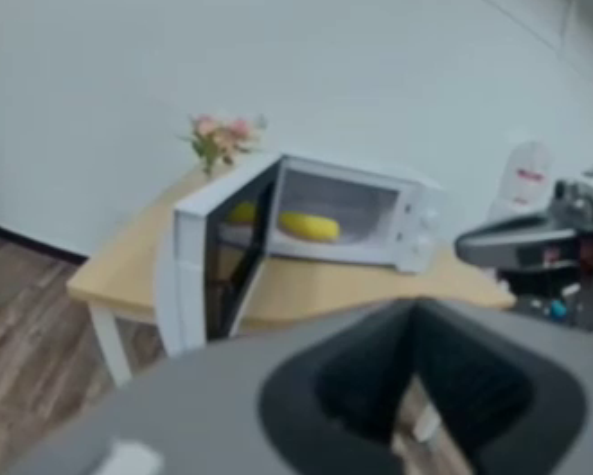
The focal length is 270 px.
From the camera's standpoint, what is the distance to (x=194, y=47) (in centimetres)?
113.4

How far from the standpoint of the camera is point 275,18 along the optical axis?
1.083 m

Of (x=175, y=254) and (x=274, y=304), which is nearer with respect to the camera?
(x=175, y=254)

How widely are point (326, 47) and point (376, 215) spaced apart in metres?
0.945

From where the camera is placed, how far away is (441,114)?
1300 millimetres

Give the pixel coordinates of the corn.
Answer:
[308, 225]

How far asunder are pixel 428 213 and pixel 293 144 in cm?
91.3

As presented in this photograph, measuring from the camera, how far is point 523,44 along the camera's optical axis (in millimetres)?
1089

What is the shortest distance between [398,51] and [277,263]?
4.123 ft

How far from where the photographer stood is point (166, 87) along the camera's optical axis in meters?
1.204

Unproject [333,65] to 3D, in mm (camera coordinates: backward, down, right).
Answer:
(-1180, -837, 129)

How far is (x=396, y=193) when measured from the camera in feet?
2.085

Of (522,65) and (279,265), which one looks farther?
(522,65)

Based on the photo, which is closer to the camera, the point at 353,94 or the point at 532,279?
the point at 532,279

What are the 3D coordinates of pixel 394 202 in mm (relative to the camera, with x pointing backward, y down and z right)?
(-646, -82, 238)

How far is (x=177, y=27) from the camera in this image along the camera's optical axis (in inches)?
42.93

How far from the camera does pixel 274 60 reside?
1.169 meters

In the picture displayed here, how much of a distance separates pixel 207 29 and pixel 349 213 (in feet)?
3.546
